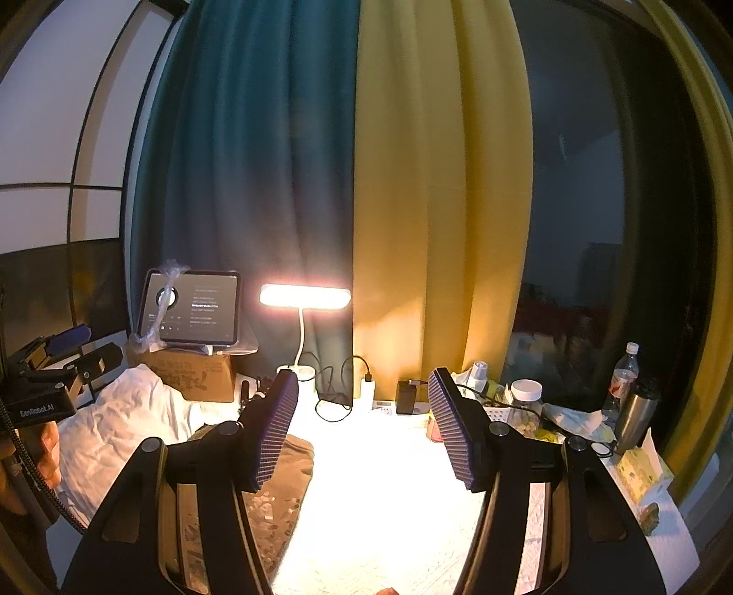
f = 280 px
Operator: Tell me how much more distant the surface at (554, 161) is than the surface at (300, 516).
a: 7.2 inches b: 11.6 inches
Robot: b
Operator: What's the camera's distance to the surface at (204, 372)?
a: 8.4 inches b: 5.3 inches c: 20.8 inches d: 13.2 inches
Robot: c
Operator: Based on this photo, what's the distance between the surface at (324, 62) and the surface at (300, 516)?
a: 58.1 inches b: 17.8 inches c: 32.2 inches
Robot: c
